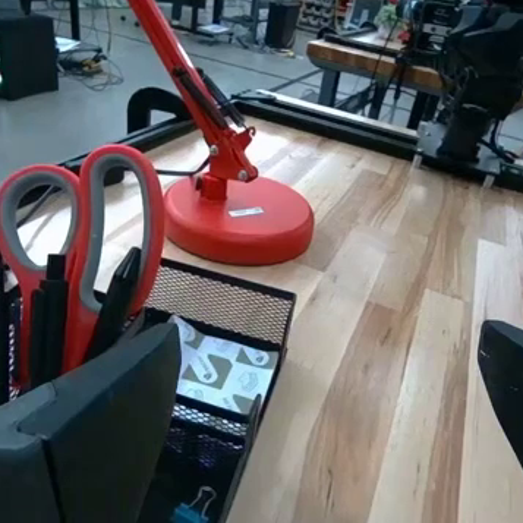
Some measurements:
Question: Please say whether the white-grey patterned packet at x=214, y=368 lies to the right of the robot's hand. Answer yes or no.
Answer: No

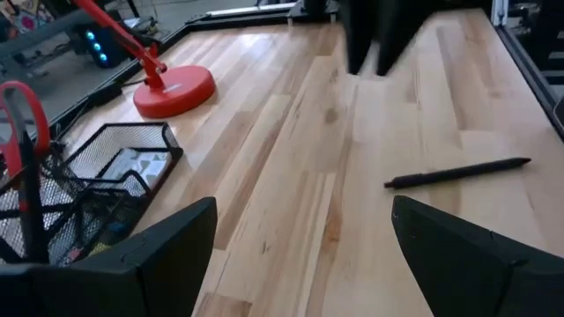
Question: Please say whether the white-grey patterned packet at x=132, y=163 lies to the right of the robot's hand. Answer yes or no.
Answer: No

